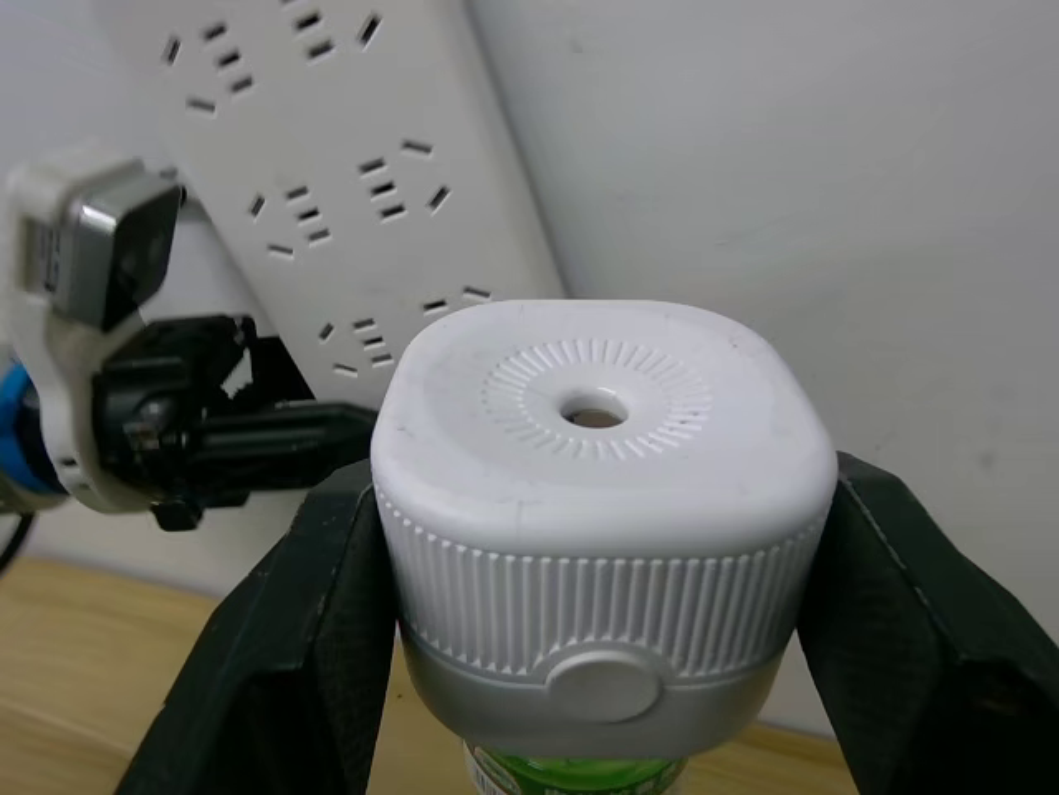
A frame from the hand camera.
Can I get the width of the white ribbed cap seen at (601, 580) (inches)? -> Around 2 inches across.
